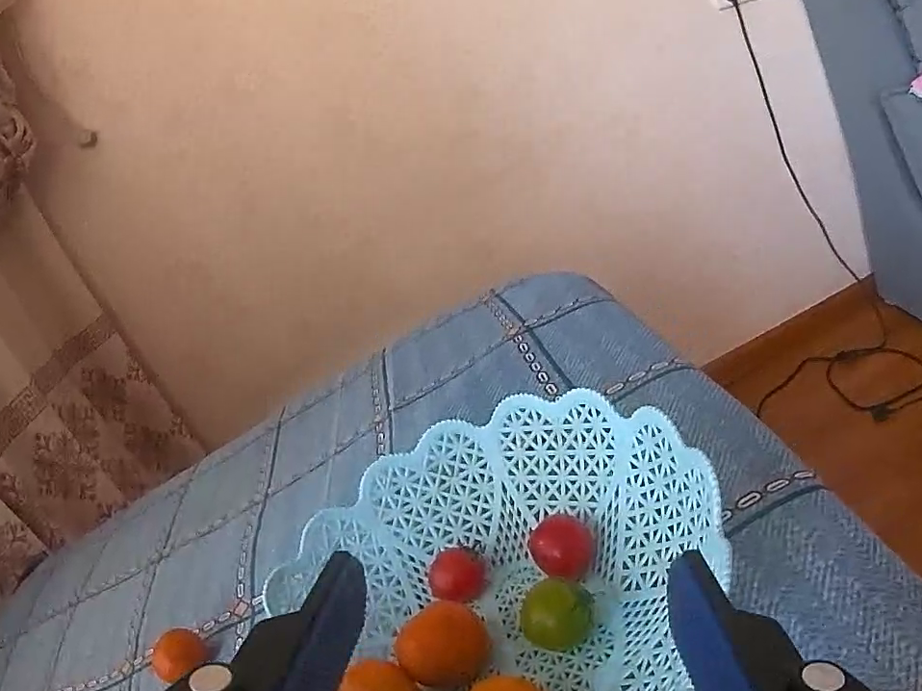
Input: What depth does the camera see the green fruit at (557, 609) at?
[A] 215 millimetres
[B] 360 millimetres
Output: [A]
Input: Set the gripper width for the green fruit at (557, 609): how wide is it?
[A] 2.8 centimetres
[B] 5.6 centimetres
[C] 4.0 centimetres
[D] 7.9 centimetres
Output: [A]
